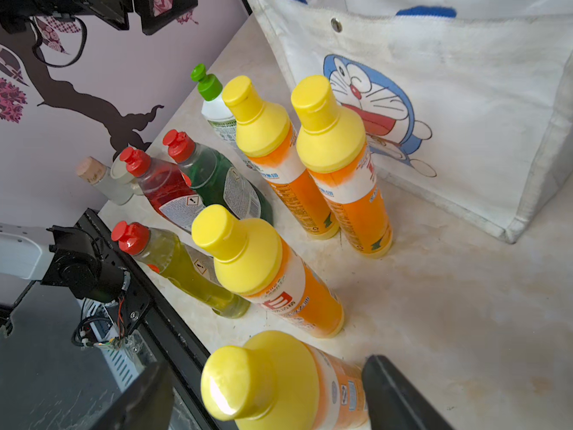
(1) Pixel (x=189, y=88) further away than pixel (x=212, y=426)?
Solution: Yes.
(2) How much extra distance from the camera does pixel (x=151, y=111) have compared with pixel (x=558, y=294)? Use a full sentence.
Solution: Depth-wise, pixel (x=151, y=111) exceeds pixel (x=558, y=294) by 18.9 in.
(3) Along the viewing direction, how far away is pixel (x=508, y=247)? Use a full sentence.
Solution: From the lens, pixel (x=508, y=247) is about 12.7 in away.
(4) At what distance from the camera does pixel (x=479, y=118) appear? Use a full sentence.
Solution: From the lens, pixel (x=479, y=118) is about 9.2 in away.
(5) Tell me the distance from the viewpoint to pixel (x=202, y=291). Use a full sentence.
Solution: Measured from the camera, pixel (x=202, y=291) is 13.0 in away.
(6) Can you estimate how far pixel (x=212, y=426) is from pixel (x=508, y=247)? Use a full sentence.
Solution: The distance from pixel (x=508, y=247) to pixel (x=212, y=426) is 15.6 in.
(7) Pixel (x=479, y=118) and pixel (x=151, y=111): distance? Use a full sentence.
Solution: The segment joining pixel (x=479, y=118) and pixel (x=151, y=111) has a length of 30.5 in.
